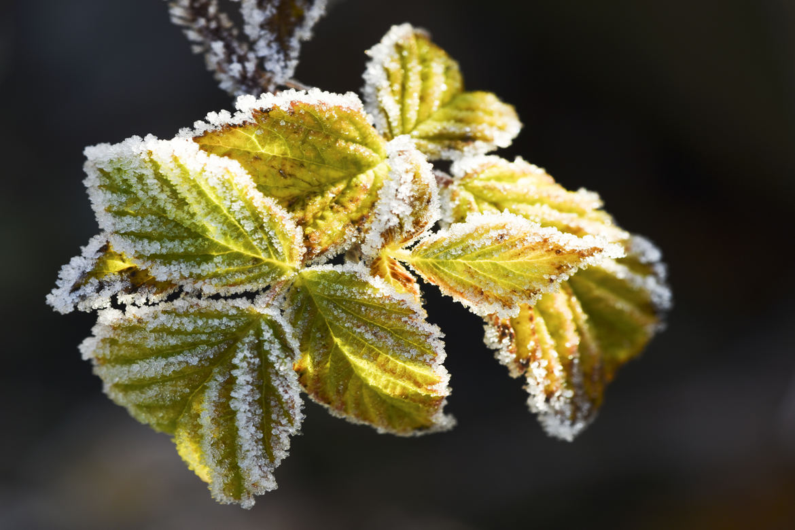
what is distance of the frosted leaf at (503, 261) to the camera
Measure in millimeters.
91
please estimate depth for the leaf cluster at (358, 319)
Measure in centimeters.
9.3
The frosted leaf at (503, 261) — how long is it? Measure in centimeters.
3.2
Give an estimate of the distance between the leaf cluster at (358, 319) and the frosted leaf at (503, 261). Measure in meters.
0.022
